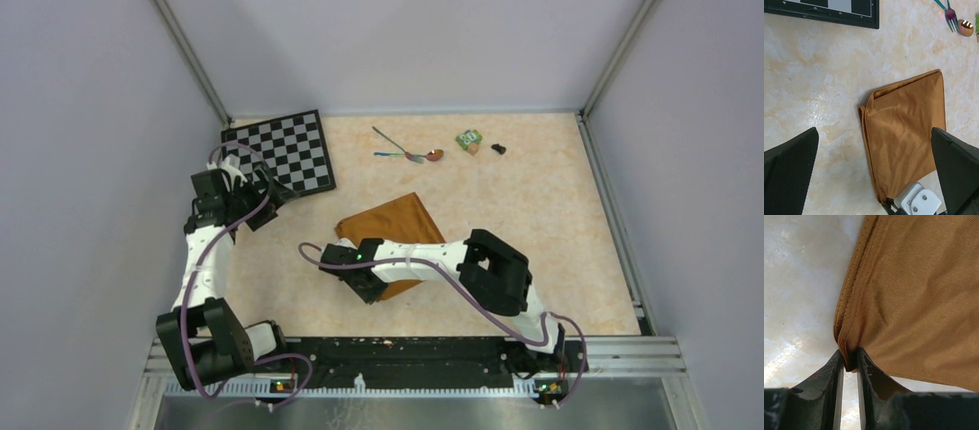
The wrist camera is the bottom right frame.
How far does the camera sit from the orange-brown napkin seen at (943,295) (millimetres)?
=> approximately 132 mm
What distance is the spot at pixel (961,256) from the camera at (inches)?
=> approximately 4.7 in
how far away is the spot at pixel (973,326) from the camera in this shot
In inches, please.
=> approximately 6.0 in
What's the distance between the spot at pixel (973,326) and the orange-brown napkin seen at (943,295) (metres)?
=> approximately 0.040 m
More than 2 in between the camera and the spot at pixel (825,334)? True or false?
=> true
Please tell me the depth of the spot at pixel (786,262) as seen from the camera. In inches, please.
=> approximately 4.1 in
